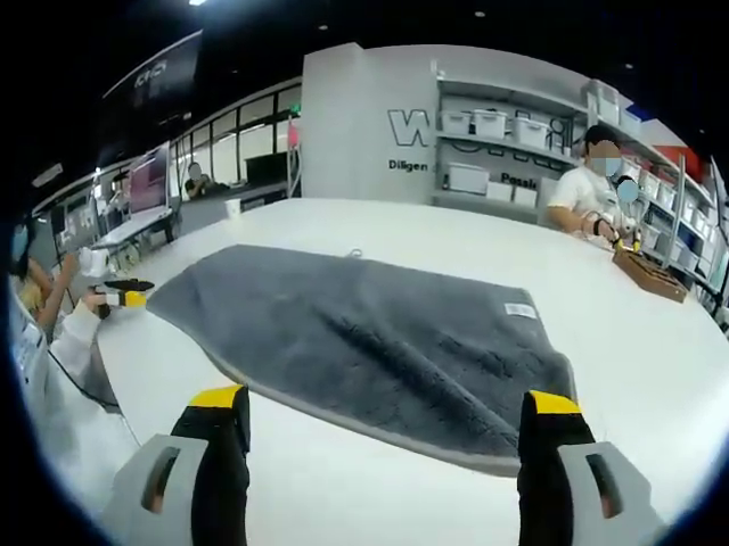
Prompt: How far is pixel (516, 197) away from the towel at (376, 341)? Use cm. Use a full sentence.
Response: The actual distance between pixel (516, 197) and the towel at (376, 341) is close to 236.8 centimetres.

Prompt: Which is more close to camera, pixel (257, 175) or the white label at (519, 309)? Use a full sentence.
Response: Weighing pixel (257, 175) against the white label at (519, 309) for camera distance, the nearer is the white label at (519, 309).

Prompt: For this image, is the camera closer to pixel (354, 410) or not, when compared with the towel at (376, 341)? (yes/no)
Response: Yes.

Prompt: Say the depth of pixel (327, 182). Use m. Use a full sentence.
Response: Pixel (327, 182) appears at a camera distance of 2.783 metres.

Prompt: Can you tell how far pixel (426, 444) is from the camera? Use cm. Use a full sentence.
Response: Pixel (426, 444) has a depth from the camera of 16.1 centimetres.

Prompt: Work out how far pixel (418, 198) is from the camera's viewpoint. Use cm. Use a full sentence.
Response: Pixel (418, 198) has a depth from the camera of 267.6 centimetres.

